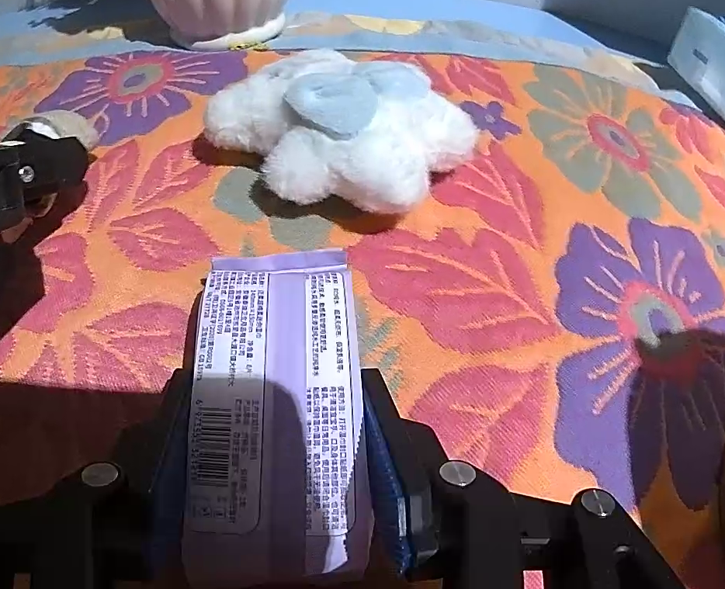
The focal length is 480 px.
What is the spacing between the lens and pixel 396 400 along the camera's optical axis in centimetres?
13.0

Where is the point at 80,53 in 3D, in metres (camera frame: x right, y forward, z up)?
(-0.173, 0.236, 0.154)

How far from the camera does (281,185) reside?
0.152m

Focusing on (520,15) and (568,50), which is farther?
(520,15)

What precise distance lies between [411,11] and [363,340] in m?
0.265

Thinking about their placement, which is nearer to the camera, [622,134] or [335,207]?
[335,207]

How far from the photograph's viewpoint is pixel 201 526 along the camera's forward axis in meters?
0.090

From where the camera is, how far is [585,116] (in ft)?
0.712

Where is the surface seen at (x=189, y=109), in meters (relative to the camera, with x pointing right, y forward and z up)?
(-0.077, 0.197, 0.085)

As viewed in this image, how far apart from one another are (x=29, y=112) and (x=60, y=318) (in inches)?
5.79

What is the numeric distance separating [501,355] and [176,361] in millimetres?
96

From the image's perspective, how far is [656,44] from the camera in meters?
0.335

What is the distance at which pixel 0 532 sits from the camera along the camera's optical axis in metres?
0.057

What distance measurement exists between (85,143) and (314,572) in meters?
0.172

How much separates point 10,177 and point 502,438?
137 mm

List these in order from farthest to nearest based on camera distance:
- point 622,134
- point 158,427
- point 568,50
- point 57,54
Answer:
point 568,50 > point 57,54 > point 622,134 > point 158,427

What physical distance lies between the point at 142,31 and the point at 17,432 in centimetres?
27.1

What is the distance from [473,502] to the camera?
76 millimetres

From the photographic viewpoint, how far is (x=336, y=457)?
0.100 metres

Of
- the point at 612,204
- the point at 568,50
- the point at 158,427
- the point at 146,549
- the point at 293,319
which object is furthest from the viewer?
the point at 568,50

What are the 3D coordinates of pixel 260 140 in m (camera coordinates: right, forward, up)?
(-0.035, 0.162, 0.055)

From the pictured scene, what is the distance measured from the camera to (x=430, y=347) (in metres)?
0.141

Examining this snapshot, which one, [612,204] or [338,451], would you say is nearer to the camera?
[338,451]
